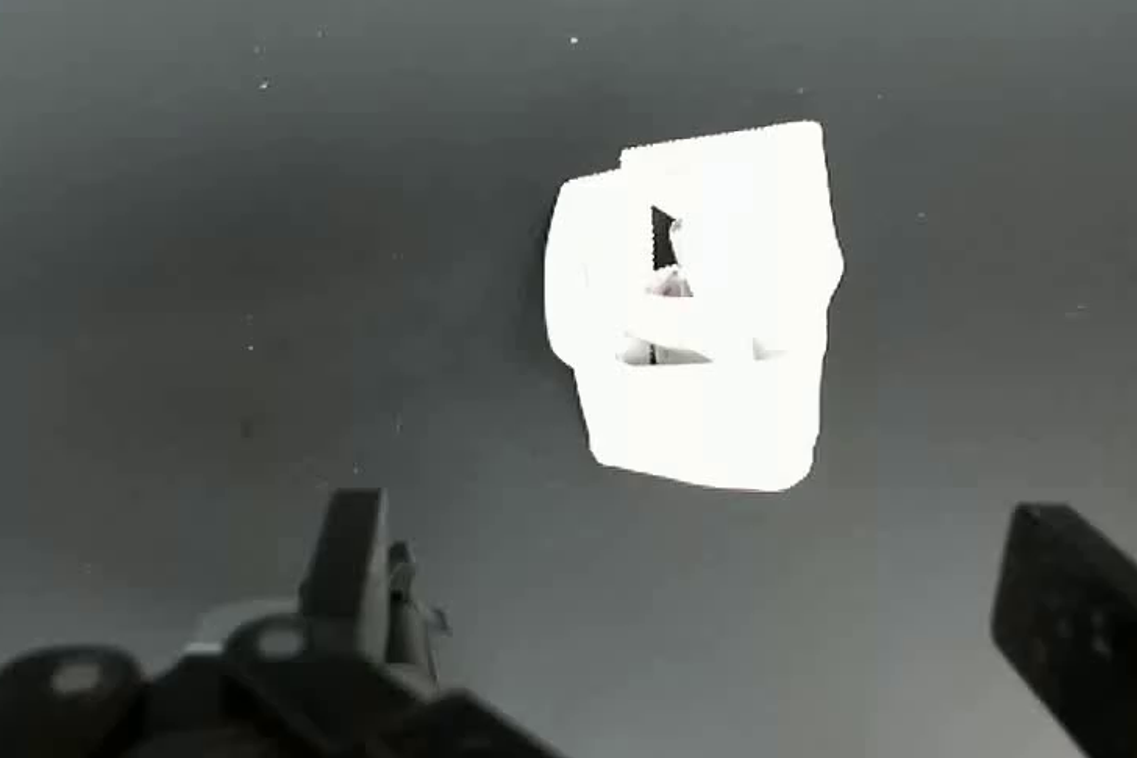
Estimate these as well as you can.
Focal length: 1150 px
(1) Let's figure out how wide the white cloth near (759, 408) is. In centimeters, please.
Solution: 12.8 centimeters, roughly.
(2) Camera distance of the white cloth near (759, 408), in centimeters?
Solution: About 45.8 centimeters from the camera.
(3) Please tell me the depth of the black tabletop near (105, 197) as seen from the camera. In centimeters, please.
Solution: 44.7 centimeters, roughly.
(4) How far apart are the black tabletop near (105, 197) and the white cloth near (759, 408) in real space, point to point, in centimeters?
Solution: Just about 27.1 centimeters.
